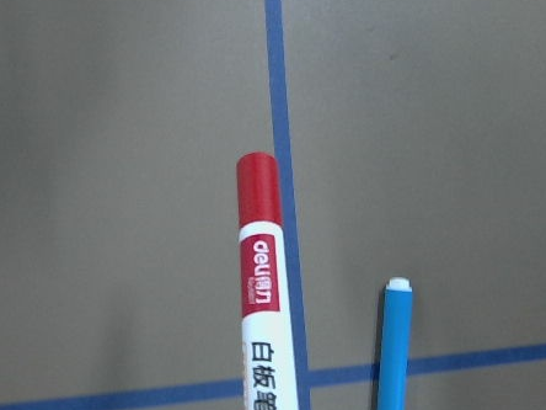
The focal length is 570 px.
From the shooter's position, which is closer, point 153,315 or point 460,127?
point 153,315

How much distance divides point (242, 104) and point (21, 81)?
121 mm

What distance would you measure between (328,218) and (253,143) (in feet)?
0.205

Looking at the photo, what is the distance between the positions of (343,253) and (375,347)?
0.196ft

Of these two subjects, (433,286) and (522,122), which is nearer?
(433,286)

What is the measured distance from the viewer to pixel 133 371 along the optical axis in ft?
0.989

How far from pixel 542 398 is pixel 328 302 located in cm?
15.7

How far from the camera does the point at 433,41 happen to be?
36.7cm

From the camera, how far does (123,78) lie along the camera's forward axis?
31.3cm

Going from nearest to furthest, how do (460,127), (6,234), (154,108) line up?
(6,234) → (154,108) → (460,127)

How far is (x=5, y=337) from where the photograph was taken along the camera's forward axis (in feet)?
0.937

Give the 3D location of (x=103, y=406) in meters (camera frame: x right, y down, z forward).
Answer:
(-0.090, 0.108, 0.296)

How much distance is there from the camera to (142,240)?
1.013 ft

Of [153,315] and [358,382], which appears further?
[358,382]

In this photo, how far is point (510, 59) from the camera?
0.381 m

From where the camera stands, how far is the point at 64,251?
0.297 meters

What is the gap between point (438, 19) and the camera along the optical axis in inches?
14.52

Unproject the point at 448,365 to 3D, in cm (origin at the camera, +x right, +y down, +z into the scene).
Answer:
(10.7, 9.8, 35.3)

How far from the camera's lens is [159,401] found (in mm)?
304

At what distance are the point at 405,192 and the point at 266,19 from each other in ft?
0.434

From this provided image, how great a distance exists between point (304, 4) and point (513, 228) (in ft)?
0.626

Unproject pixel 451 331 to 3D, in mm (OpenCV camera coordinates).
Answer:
(109, 78, 355)

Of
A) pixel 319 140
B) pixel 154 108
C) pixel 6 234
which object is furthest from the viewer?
pixel 319 140
